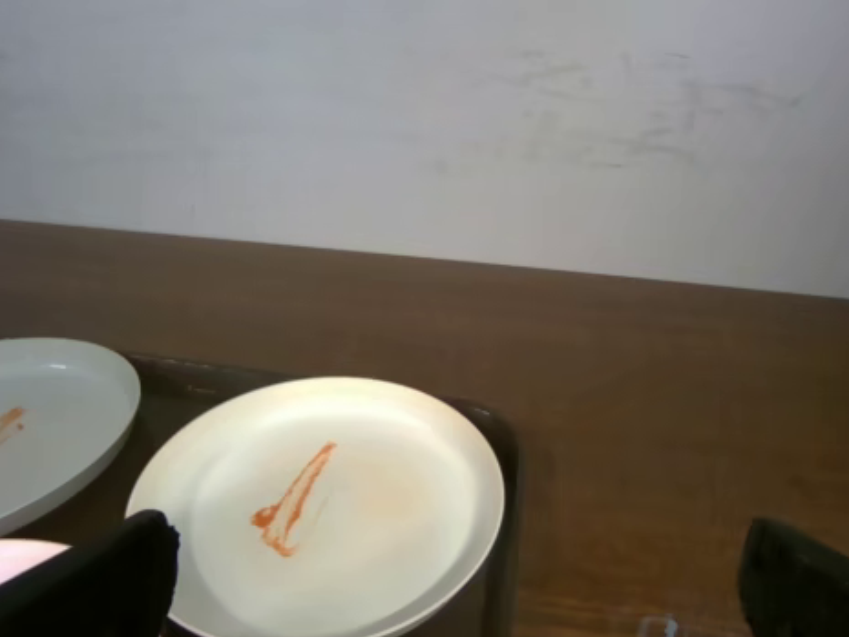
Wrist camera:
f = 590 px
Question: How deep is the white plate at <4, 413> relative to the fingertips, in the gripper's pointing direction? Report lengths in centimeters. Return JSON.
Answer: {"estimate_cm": 23.9}

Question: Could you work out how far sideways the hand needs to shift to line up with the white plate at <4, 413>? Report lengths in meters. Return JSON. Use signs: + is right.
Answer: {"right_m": -0.285}

